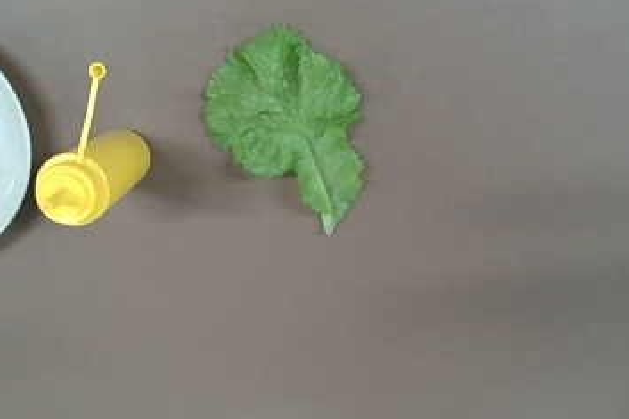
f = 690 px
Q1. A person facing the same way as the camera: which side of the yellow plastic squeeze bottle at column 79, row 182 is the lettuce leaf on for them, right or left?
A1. right

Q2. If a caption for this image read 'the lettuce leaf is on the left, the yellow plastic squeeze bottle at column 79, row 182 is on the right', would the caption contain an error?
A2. yes

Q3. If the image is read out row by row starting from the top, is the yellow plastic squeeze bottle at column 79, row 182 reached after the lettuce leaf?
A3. yes

